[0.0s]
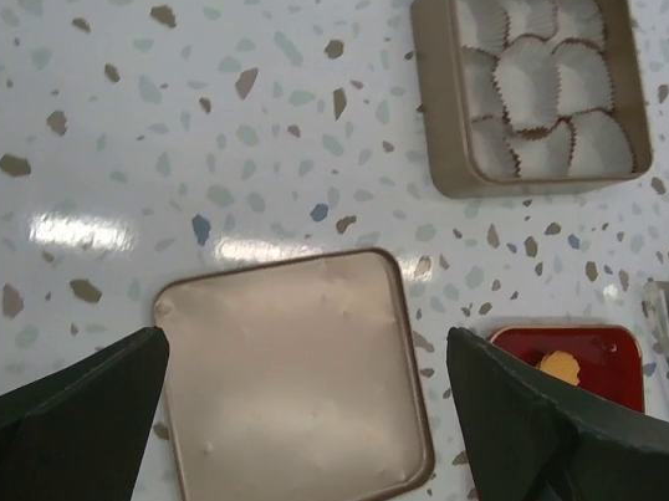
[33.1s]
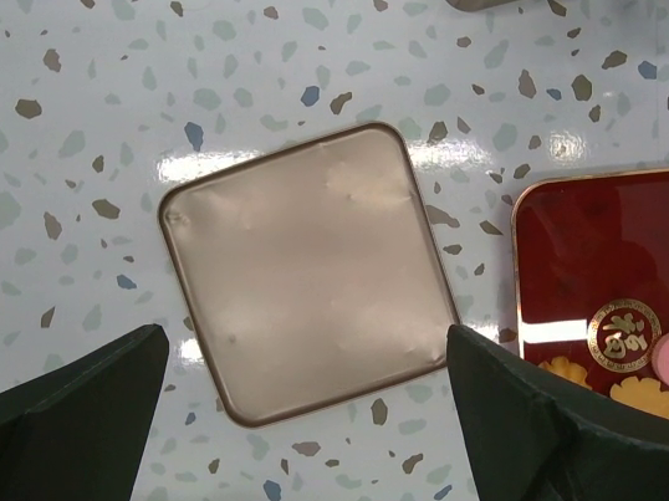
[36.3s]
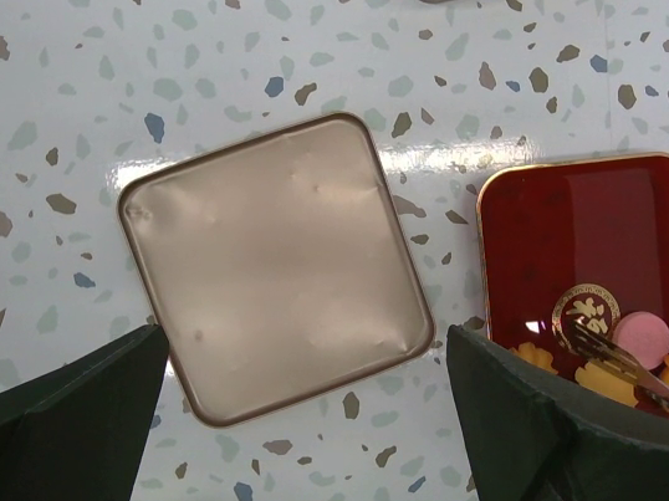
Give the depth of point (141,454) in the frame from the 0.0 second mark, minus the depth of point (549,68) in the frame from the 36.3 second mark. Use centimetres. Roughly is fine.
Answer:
-24 centimeters
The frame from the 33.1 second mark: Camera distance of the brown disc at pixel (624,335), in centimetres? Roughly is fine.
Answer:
36 centimeters
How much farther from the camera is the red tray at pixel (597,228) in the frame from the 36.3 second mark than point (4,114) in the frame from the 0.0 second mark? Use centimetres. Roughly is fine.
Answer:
6 centimeters
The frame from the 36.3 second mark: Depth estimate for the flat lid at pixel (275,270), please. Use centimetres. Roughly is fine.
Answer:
35 centimeters
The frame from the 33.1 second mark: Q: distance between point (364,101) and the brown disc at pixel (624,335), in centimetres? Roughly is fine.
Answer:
26 centimeters
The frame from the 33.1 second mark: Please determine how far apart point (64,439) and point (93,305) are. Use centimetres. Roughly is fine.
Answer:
30 centimeters
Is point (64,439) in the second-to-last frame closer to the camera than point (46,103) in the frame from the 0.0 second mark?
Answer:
Yes
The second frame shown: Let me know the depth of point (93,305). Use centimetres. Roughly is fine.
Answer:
36 centimeters
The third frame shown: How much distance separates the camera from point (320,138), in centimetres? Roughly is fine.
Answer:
35 centimeters
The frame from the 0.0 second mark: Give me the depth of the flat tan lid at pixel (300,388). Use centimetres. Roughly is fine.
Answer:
35 centimeters
